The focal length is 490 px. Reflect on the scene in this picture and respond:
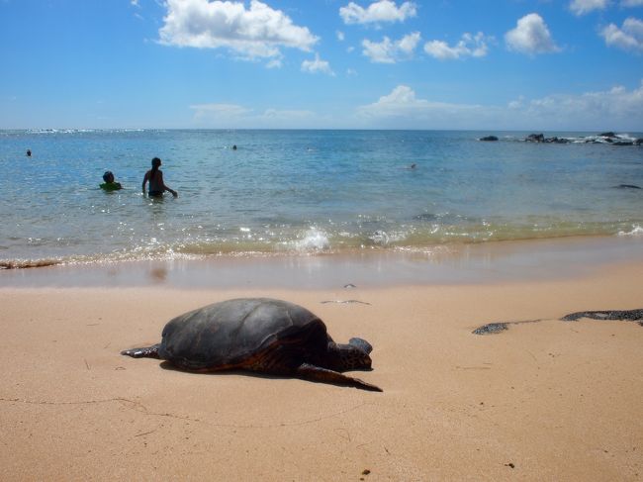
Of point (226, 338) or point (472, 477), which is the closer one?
point (472, 477)

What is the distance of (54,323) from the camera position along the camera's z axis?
17.7 feet

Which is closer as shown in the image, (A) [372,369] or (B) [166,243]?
(A) [372,369]

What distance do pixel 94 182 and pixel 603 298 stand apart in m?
19.8

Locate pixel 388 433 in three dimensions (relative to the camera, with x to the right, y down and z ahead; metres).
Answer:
(0.42, 1.21, 3.11)

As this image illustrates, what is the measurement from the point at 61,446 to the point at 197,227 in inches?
369

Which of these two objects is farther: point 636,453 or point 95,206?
point 95,206

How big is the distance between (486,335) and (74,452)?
388cm

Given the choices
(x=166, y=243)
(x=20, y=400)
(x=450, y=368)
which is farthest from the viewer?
(x=166, y=243)

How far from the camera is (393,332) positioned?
529 cm

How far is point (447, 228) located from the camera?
12.4 m

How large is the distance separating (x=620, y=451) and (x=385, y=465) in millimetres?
1441

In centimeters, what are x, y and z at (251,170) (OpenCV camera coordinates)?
(-389, -392, 2761)

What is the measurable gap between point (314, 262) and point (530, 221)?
7469mm

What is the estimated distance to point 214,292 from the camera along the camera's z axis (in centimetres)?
691

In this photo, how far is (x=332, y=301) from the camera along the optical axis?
6.47 meters

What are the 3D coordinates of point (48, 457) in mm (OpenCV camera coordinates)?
(-1551, 1233, 2814)

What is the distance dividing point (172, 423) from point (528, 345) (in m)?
3.34

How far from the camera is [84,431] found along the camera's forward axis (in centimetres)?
308

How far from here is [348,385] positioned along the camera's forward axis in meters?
3.92

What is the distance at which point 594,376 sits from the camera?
398 centimetres

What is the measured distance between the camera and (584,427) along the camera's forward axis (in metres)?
3.22

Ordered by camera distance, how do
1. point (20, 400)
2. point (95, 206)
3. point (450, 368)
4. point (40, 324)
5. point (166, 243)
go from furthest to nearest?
point (95, 206) > point (166, 243) > point (40, 324) > point (450, 368) > point (20, 400)
